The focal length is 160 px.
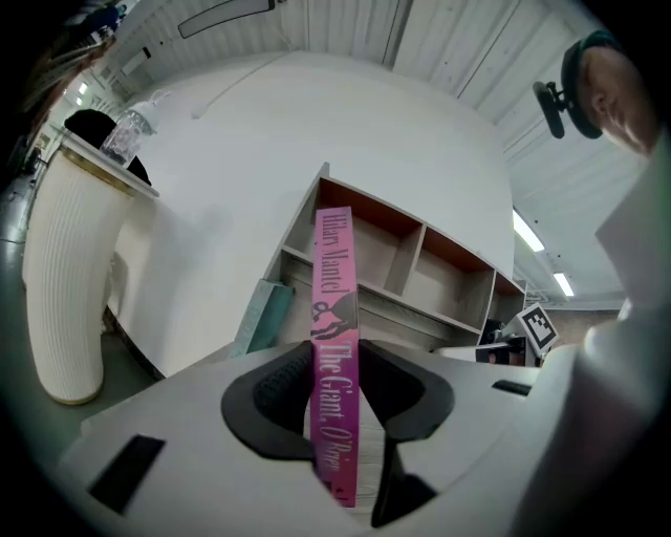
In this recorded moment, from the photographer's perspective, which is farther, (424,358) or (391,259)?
(391,259)

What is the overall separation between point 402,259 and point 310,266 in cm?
26.8

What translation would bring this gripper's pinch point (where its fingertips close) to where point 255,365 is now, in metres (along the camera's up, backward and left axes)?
(0.003, 0.042, 0.048)

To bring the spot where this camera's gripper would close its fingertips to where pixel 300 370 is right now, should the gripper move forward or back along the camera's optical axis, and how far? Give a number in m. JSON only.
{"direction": "back", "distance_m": 0.023}

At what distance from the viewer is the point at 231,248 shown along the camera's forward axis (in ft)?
1.568

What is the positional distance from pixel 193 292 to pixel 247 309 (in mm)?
351

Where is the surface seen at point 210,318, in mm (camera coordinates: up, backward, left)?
(-173, -439, 413)

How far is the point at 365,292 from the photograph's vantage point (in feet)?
1.522

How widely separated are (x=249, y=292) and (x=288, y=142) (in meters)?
0.619

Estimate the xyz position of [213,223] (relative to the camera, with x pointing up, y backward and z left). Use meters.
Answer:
(0.156, -0.485, 0.437)

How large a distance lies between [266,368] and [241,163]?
0.743 m

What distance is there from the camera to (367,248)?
1.651 ft

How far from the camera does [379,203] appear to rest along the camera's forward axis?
1.291 feet

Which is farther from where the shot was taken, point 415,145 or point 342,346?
point 415,145

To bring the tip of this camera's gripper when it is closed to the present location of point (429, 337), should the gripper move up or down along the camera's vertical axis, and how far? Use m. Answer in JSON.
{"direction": "down", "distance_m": 0.190}

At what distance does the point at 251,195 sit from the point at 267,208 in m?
0.089

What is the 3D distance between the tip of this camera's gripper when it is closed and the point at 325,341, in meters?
0.015

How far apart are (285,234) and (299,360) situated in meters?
0.310

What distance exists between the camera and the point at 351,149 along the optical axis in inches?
22.21

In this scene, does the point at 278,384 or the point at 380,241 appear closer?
the point at 278,384

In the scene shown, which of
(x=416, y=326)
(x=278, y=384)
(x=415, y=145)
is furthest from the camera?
(x=415, y=145)

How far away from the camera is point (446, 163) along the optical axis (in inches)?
23.42

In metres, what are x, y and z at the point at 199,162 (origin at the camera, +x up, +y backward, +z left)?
(0.484, -0.520, 0.617)

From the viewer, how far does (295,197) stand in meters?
0.519

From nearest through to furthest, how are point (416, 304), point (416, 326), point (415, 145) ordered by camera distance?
point (416, 304) → point (416, 326) → point (415, 145)

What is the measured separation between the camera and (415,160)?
579mm

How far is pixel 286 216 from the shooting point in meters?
0.509
